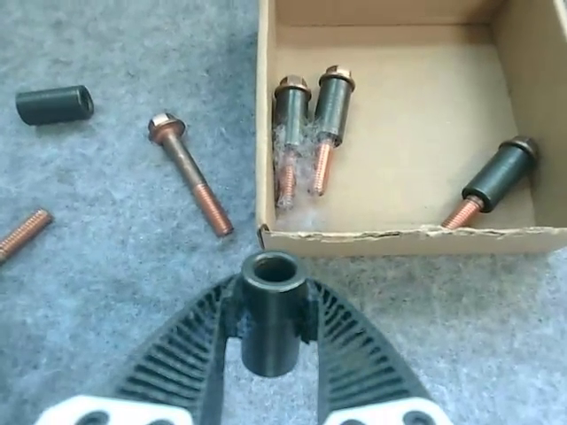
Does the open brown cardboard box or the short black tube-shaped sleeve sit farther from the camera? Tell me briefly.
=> That's the short black tube-shaped sleeve.
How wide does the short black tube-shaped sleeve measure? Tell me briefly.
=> Something like 1.8 cm.
